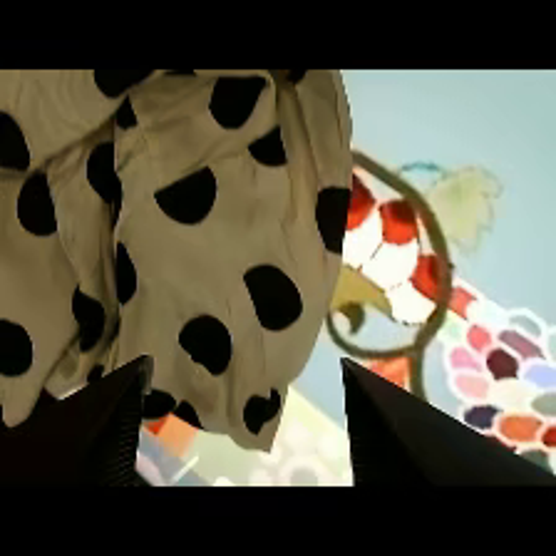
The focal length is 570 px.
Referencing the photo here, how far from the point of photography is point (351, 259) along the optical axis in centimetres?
26.4

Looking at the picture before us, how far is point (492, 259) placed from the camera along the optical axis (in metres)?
0.244

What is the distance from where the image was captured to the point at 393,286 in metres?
0.259

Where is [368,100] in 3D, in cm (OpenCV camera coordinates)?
(5.7, -9.3, 25.4)

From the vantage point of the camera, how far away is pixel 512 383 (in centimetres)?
24.6

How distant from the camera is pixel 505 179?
23.9 cm

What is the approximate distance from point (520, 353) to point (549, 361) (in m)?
0.012

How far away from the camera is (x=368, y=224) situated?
0.260 m

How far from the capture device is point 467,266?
248 mm

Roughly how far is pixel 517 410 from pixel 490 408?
11mm

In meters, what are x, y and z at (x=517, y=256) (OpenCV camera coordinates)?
(0.116, -0.022, 0.241)

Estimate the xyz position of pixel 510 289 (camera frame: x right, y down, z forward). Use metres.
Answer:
(0.114, -0.008, 0.243)

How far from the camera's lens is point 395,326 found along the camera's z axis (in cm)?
26.1

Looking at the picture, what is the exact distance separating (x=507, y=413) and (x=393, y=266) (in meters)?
0.080

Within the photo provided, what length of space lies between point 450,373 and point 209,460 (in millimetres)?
129

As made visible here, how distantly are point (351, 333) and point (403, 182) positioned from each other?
0.072m

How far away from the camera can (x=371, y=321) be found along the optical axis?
26.4 centimetres

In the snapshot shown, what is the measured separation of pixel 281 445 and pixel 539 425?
116 mm
